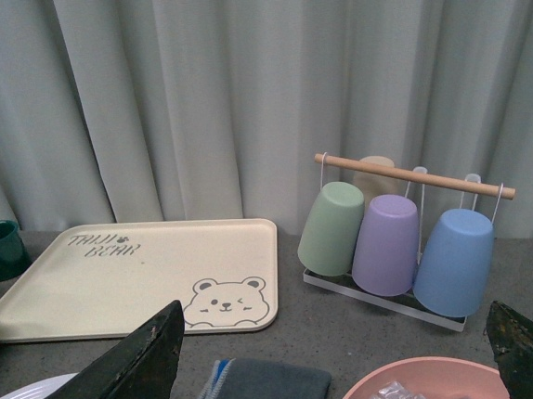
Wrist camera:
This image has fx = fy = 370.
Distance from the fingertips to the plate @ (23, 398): 42 cm.
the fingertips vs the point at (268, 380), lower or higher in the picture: Higher.
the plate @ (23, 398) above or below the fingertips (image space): Below.
